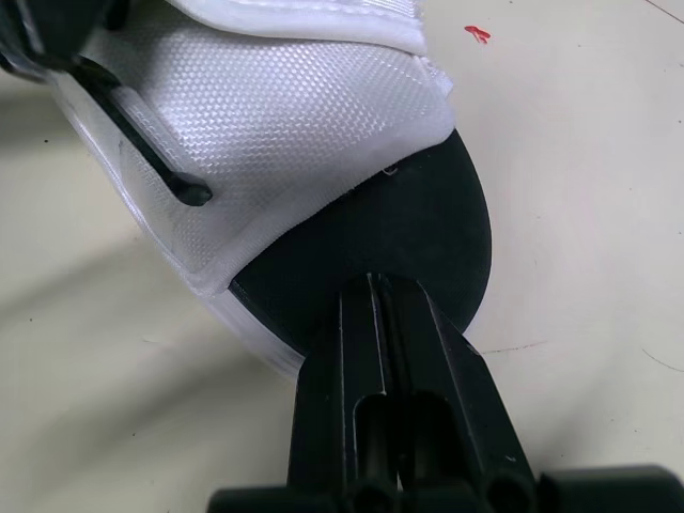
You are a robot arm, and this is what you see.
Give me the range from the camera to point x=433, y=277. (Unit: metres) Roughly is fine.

Roughly 0.11 m.

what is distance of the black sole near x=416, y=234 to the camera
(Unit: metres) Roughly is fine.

Roughly 0.10 m.

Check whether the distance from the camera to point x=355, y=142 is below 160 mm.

Yes.

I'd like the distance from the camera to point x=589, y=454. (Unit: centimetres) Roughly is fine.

Roughly 11 cm.

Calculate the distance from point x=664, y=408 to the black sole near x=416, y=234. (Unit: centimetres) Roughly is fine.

Roughly 9 cm.

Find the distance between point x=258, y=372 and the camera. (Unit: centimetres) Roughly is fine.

Roughly 10 cm.

